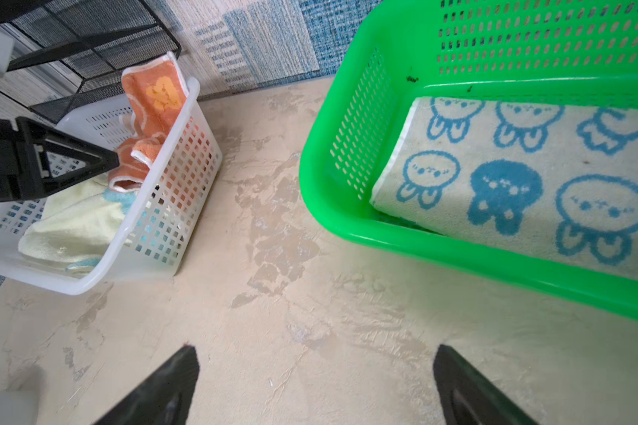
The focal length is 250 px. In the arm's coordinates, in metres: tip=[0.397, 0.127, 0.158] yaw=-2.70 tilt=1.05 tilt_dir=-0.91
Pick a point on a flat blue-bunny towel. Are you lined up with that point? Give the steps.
Flat blue-bunny towel: at (542, 174)
Where the gripper would land if lowered vertically: (374, 372)
Error right in the picture ≈ 0.157 m
Error up in the picture ≈ 0.128 m
Picture right, in the arm's axes = (cos(yaw), sin(yaw)) = (cos(-2.70), sin(-2.70)) = (-0.904, -0.427)
Picture up, in the arm's axes = (-sin(yaw), cos(yaw)) = (0.427, -0.904)
Move = error right * picture right + error up * picture up = 0.157 * (-0.904, -0.427) + 0.128 * (0.427, -0.904) = (-0.087, -0.183) m
Target = tip + move = (0.397, 0.127) + (-0.087, -0.183) = (0.310, -0.056) m
Length of the move = sqrt((-0.087)^2 + (-0.183)^2) = 0.203 m
Lined up (within 0.02 m)? 0.203 >= 0.02, so no
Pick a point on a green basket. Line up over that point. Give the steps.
Green basket: at (349, 115)
Where the gripper would land if lowered vertically: (374, 372)
Error right in the picture ≈ 0.016 m (measured in the arm's xy plane; from this camera angle, the point appears left of the landing spot)
Error up in the picture ≈ 0.190 m
Picture right, in the arm's axes = (cos(yaw), sin(yaw)) = (cos(-2.70), sin(-2.70)) = (-0.904, -0.427)
Picture up, in the arm's axes = (-sin(yaw), cos(yaw)) = (0.427, -0.904)
Move = error right * picture right + error up * picture up = 0.016 * (-0.904, -0.427) + 0.190 * (0.427, -0.904) = (0.067, -0.179) m
Target = tip + move = (0.397, 0.127) + (0.067, -0.179) = (0.464, -0.052) m
Length of the move = sqrt(0.067^2 + (-0.179)^2) = 0.191 m
Lined up before moving (within 0.02 m)? 0.191 >= 0.02, so no
